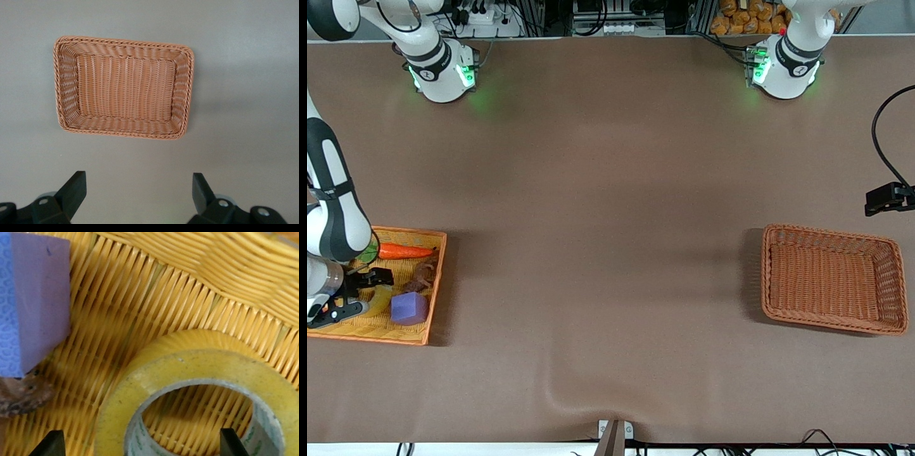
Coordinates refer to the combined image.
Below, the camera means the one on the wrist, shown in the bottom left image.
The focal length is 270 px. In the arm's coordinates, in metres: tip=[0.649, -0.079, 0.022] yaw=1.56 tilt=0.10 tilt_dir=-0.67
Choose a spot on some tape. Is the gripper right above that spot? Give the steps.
Tape: at (203, 355)
Where the gripper would land: (146, 416)
Gap right in the image ≈ 0.032 m
Gap up in the image ≈ 0.058 m
Image right, in the arm's axes = (cos(yaw), sin(yaw)) = (cos(1.56), sin(1.56)) = (0.011, 1.000)
Image up, in the arm's axes = (-sin(yaw), cos(yaw)) = (-1.000, 0.011)
Move = gap right × image right + gap up × image up = 0.032 × (0.011, 1.000) + 0.058 × (-1.000, 0.011) = (-0.058, 0.033) m
New position = tip + move = (0.649, -0.079) + (-0.058, 0.033) = (0.591, -0.046) m
Length of the move = √((-0.058)² + 0.033²) = 0.067 m
Lined up (within 0.02 m)? 0.067 ≥ 0.02, so no
